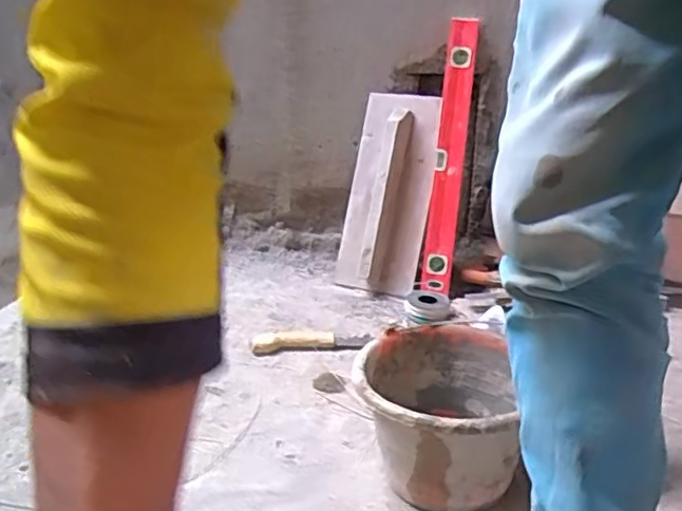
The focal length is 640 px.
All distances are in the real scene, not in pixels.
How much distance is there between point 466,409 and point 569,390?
0.411 meters

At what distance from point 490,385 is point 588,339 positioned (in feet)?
1.344

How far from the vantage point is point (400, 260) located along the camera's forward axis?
1.331m

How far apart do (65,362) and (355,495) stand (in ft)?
2.012

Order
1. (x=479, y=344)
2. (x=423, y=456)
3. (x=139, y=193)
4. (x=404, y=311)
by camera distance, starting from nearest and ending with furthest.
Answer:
(x=139, y=193) < (x=423, y=456) < (x=479, y=344) < (x=404, y=311)

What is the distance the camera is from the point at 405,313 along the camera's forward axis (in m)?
1.240

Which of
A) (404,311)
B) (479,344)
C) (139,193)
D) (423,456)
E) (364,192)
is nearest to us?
(139,193)

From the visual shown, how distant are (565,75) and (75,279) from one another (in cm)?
32.1

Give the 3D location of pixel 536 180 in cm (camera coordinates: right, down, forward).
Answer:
(12.6, -4.9, 41.2)

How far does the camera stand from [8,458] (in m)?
0.835

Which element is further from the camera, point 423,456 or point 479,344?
point 479,344

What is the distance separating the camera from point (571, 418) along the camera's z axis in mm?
468

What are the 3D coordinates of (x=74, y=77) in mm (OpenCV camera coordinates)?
(-99, -66, 236)

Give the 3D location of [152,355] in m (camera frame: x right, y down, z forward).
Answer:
(-0.073, 0.039, 0.249)

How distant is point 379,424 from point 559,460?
0.956 ft

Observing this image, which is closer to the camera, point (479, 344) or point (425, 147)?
point (479, 344)

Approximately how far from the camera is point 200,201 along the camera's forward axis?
10.68 inches

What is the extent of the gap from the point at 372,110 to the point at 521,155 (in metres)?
0.994

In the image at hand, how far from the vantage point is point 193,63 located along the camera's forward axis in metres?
0.247

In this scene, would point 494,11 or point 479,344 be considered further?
point 494,11

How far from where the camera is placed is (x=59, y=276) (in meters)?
0.241

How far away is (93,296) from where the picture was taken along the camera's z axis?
0.240 meters

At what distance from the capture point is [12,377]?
100.4 centimetres
